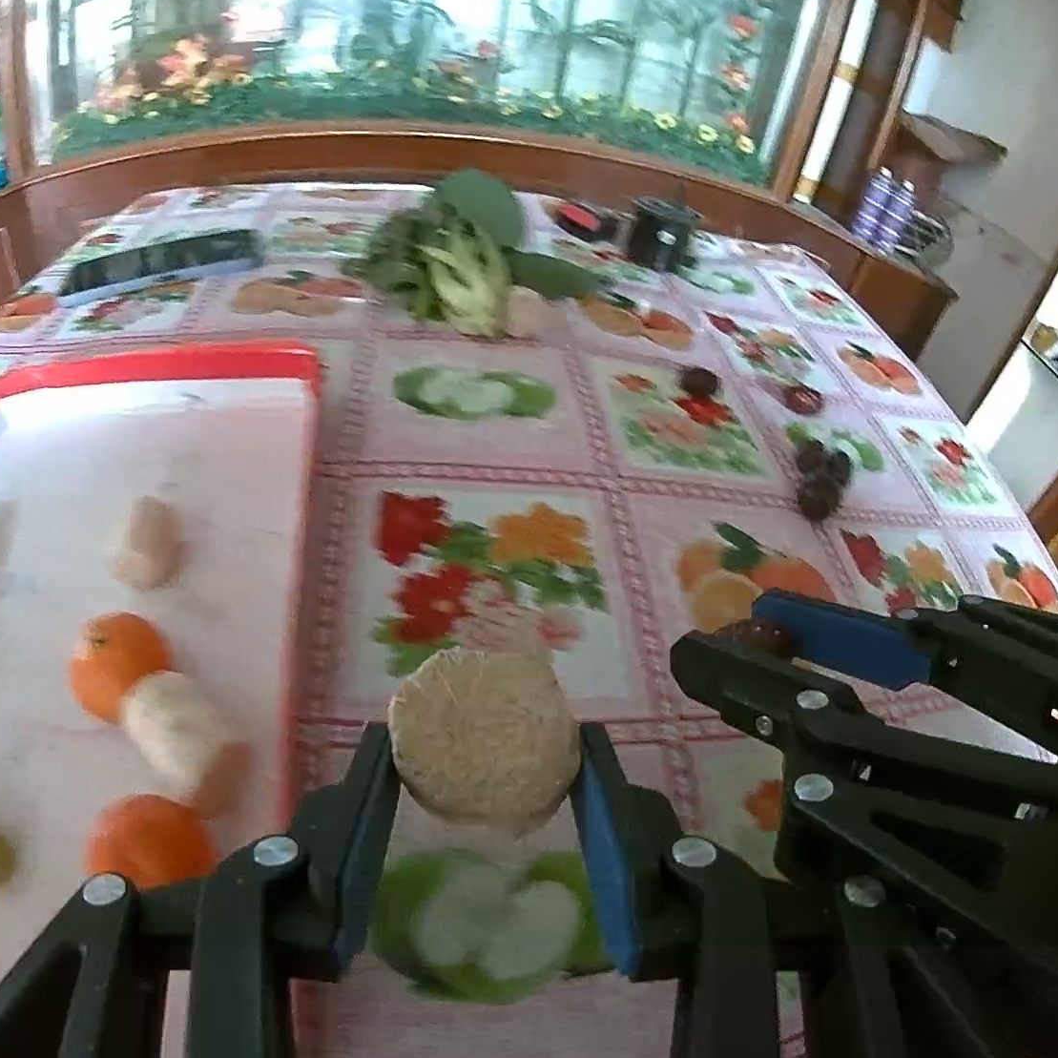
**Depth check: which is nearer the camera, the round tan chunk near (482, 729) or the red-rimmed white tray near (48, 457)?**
The round tan chunk.

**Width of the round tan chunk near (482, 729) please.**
33 millimetres.

